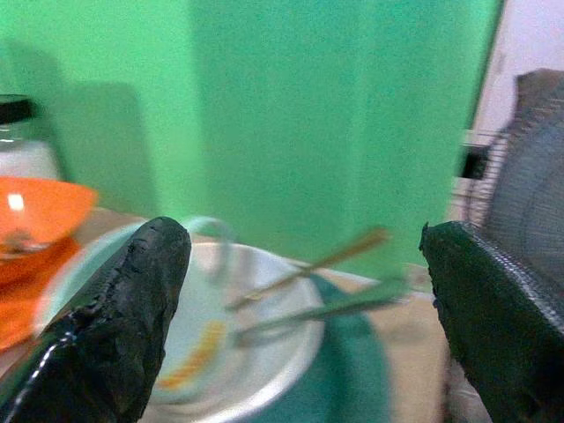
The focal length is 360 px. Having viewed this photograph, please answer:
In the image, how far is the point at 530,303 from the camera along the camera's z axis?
63mm

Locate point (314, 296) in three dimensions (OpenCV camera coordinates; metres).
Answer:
(0.021, 0.060, 0.239)

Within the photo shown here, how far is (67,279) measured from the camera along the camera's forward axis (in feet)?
0.613

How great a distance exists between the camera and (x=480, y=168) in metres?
0.560

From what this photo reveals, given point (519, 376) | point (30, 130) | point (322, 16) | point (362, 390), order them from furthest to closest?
point (30, 130)
point (322, 16)
point (362, 390)
point (519, 376)

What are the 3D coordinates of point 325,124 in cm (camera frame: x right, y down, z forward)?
(3.6, -6.8, 29.4)

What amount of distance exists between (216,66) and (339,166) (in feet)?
0.473

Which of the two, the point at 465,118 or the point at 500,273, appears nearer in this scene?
the point at 500,273

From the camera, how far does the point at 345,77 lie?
0.893ft

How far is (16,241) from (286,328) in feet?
1.082

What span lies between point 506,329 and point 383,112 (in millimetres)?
226

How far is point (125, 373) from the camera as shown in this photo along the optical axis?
6.4 centimetres

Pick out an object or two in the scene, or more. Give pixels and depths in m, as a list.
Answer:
- silver bowl (264, 352): 0.217 m

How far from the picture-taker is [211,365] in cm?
21.1

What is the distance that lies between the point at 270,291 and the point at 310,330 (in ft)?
0.157

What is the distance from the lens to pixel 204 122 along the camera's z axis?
0.351 m

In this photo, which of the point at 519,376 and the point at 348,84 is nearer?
the point at 519,376

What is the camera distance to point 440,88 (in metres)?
0.246
